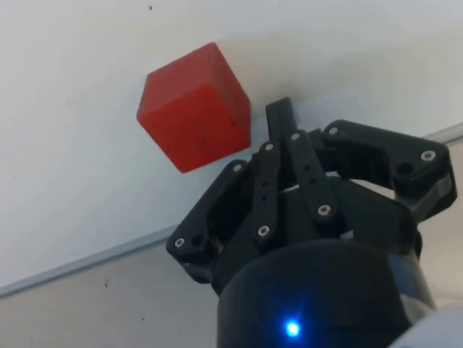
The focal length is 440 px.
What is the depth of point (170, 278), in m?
0.462
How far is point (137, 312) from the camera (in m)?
0.513
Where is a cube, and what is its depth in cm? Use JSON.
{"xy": [196, 108], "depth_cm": 24.5}
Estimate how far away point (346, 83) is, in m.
0.288
